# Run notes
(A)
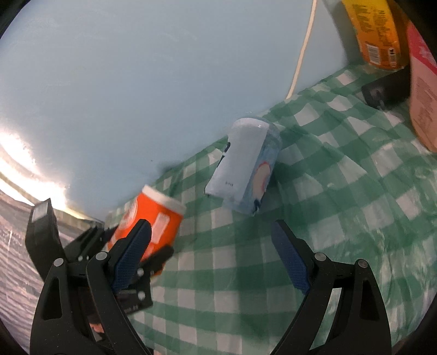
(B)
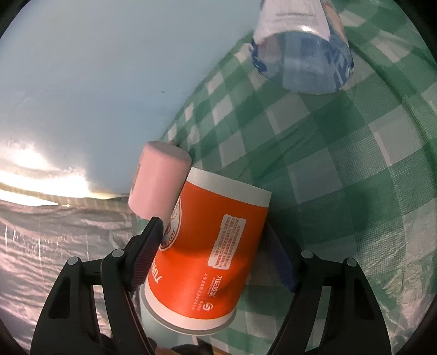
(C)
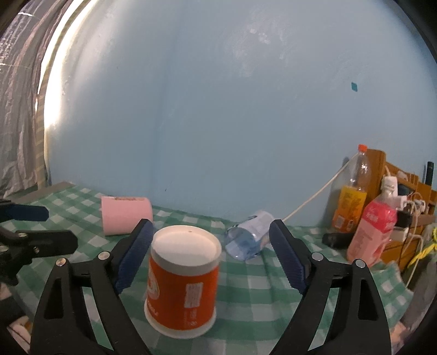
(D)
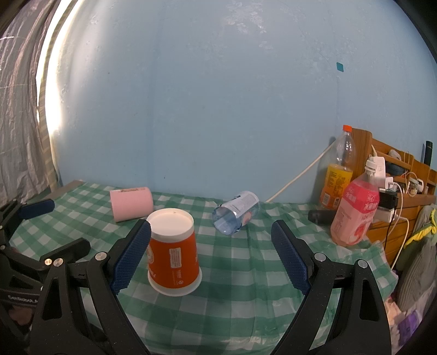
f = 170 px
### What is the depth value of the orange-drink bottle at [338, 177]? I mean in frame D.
Measured from the camera, the orange-drink bottle at [338, 177] is 36.5 cm away.

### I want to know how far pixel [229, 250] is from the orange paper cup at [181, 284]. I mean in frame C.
The distance of pixel [229, 250] from the orange paper cup at [181, 284] is about 18.9 cm.

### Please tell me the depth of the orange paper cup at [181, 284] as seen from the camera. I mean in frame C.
The orange paper cup at [181, 284] has a depth from the camera of 10.4 cm.

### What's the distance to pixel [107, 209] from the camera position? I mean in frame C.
Pixel [107, 209] is at a depth of 23.7 cm.

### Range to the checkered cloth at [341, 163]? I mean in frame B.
The depth of the checkered cloth at [341, 163] is 7.9 cm.

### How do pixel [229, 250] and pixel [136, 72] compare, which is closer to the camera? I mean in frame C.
Comparing pixel [229, 250] and pixel [136, 72], the smaller distance from the camera belongs to pixel [229, 250].

